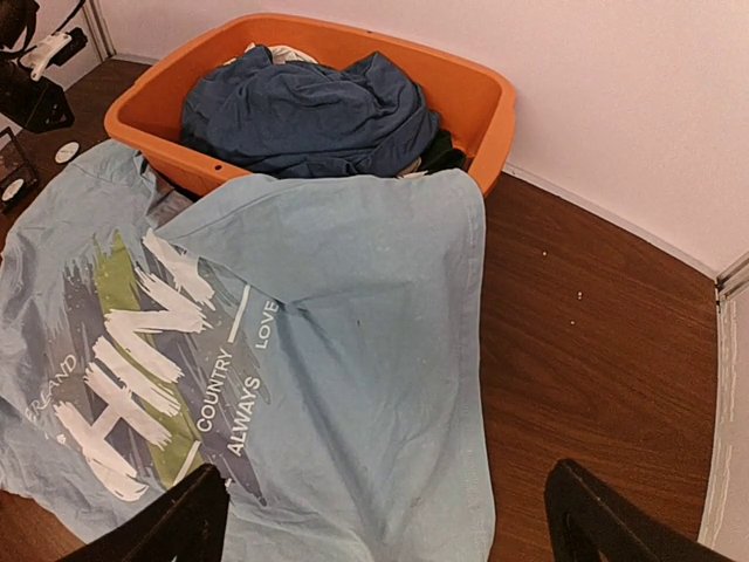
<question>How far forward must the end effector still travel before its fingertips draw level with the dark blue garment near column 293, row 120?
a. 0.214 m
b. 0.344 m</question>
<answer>b</answer>
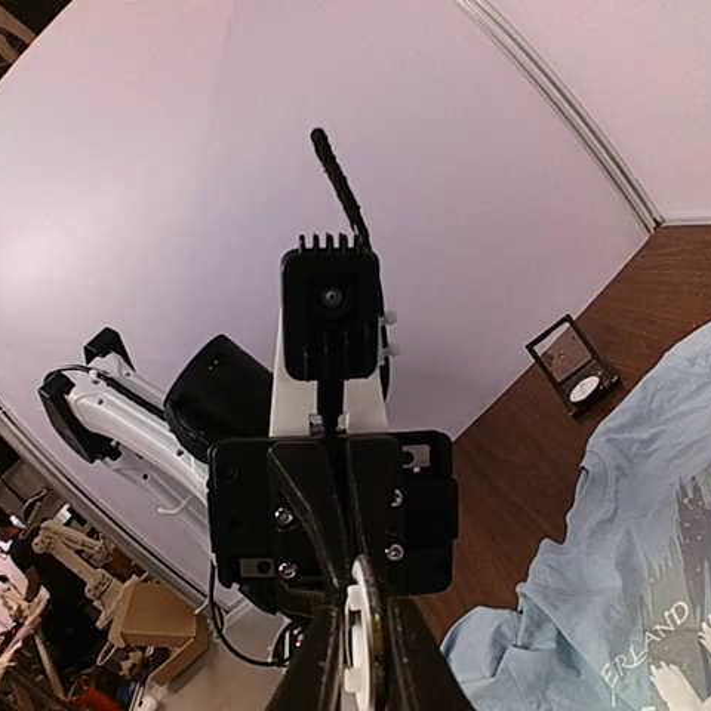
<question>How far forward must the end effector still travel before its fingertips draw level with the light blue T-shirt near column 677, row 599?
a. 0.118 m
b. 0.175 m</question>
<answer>a</answer>
